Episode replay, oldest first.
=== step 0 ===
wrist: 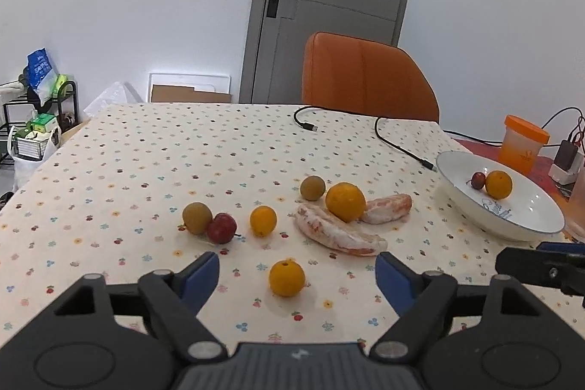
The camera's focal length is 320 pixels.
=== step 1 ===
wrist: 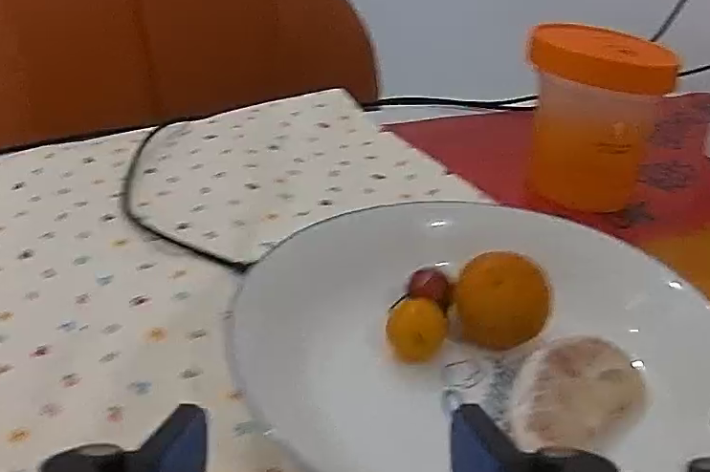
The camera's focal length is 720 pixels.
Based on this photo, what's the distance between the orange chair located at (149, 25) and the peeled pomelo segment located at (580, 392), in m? That's roughly 0.563 meters.
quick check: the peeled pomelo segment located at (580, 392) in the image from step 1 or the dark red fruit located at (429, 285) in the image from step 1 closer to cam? The peeled pomelo segment, it seems.
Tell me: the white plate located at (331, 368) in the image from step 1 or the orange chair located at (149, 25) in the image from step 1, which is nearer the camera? The white plate, I think.
